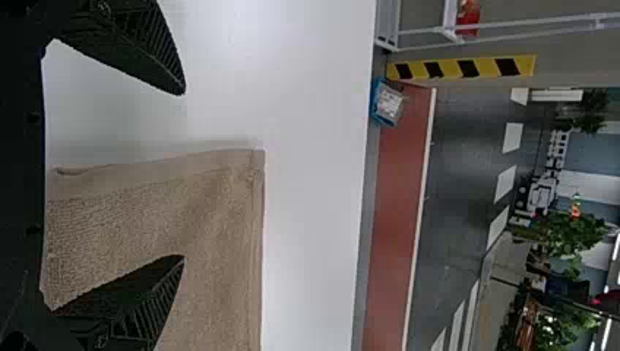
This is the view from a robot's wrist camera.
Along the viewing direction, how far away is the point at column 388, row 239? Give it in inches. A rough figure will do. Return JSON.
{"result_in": 104}
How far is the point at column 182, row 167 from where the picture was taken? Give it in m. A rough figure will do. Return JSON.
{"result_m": 0.24}
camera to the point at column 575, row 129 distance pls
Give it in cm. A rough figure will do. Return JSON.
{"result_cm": 1121}
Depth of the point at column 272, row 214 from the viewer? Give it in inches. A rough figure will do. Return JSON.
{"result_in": 13}
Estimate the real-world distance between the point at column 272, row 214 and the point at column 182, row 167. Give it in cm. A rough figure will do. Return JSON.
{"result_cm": 11}
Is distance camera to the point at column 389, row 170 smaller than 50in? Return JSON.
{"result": false}
